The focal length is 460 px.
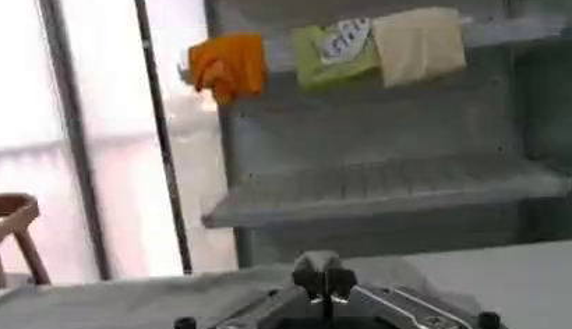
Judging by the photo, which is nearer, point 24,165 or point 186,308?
point 186,308

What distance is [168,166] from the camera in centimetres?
106.5

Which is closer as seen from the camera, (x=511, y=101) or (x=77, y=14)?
(x=511, y=101)

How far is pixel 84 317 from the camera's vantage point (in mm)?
536

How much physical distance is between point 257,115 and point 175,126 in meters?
0.438

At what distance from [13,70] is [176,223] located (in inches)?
50.88

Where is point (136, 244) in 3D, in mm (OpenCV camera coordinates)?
(-617, 332, 1932)

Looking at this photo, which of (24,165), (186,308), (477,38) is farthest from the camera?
(24,165)

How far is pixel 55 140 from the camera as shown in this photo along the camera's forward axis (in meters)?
1.943

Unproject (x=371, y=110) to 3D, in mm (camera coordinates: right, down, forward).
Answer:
(270, -167, 1440)

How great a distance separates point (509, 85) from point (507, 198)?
1.525 feet

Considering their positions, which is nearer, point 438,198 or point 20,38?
point 438,198

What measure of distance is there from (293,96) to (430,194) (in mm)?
583

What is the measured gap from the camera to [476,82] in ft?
4.494

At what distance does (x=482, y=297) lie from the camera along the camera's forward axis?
0.445 metres

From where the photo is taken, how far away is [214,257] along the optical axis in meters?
1.363

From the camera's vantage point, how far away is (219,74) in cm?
110.3

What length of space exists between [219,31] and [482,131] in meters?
0.882

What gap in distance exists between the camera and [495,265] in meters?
0.511

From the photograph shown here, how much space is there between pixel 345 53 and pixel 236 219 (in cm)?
47.6

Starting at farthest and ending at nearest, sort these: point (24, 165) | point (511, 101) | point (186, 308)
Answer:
point (24, 165) → point (511, 101) → point (186, 308)

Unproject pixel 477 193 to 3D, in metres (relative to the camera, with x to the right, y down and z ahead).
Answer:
(0.447, 0.066, 1.050)

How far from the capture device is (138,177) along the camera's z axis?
1877mm
